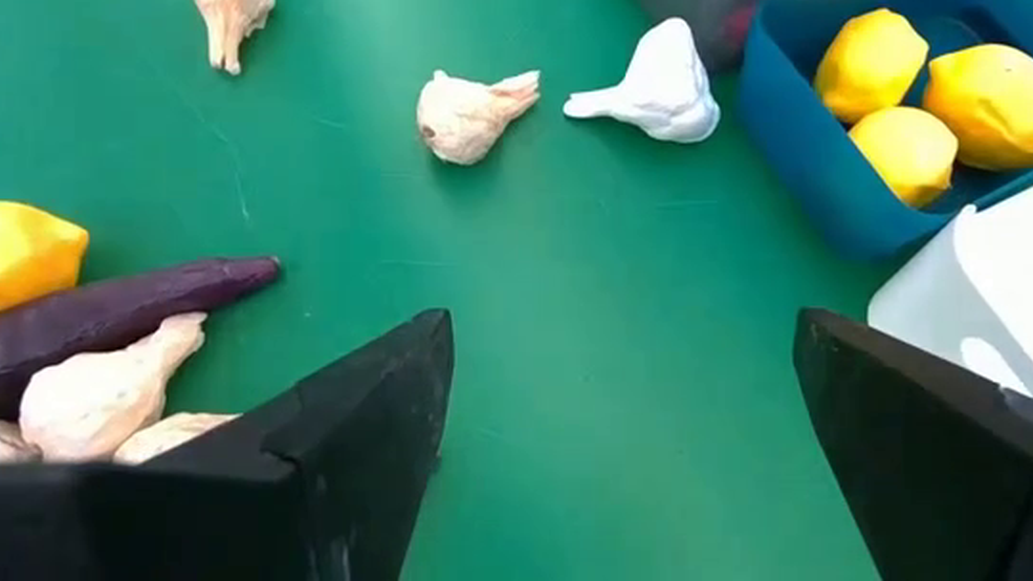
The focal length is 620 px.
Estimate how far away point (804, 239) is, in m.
0.310
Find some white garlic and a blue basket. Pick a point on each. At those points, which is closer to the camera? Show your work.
White garlic: pixel (659, 85), depth ≈ 29.8 cm
Blue basket: pixel (988, 8), depth ≈ 36.1 cm
Compare the depths: 29.8 < 36.1
Answer: white garlic
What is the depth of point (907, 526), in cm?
7.8
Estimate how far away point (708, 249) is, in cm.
30.5
